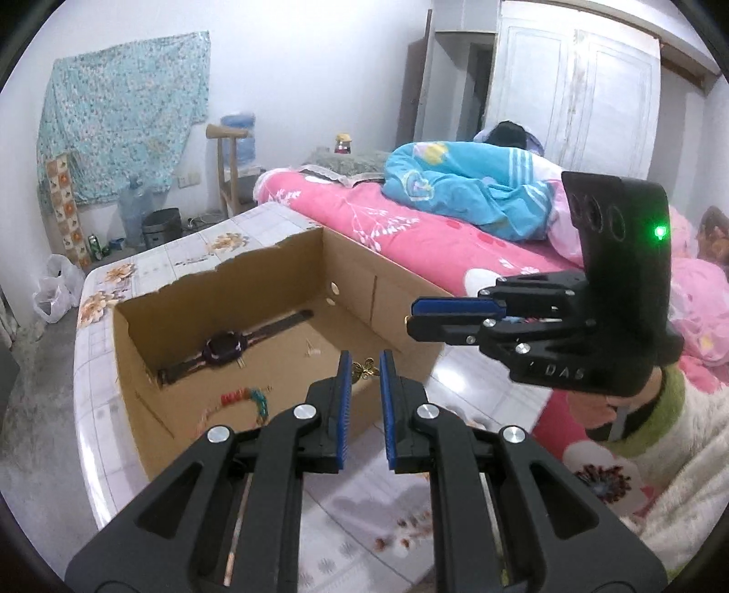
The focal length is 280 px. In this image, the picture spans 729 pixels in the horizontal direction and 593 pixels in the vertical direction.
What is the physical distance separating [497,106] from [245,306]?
286.9 centimetres

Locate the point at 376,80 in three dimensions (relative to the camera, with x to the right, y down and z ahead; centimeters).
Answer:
(9.1, -201.8, 213.5)

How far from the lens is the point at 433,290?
28.3cm

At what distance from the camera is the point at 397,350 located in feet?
1.160

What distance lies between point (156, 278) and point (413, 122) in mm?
2640

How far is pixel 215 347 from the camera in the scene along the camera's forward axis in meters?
0.306

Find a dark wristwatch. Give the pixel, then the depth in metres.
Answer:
[226, 348], 0.307 metres

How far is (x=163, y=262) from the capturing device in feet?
1.586

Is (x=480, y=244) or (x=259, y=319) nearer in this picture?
(x=259, y=319)

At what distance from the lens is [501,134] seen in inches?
45.98

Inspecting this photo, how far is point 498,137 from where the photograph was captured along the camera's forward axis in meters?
1.187

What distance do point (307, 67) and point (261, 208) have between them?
1852 mm

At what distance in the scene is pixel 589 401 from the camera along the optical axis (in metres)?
0.137

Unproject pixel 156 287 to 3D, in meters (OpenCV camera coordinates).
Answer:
(-0.389, -0.005, 0.410)

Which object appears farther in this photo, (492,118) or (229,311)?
(492,118)

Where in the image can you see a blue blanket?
(465, 192)

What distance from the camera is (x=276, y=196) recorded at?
2.632 feet

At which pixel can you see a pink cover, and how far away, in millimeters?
[410, 219], 657 millimeters

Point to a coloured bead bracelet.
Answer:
(248, 395)

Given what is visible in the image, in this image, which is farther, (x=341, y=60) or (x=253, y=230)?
(x=341, y=60)

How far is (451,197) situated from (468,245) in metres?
0.189
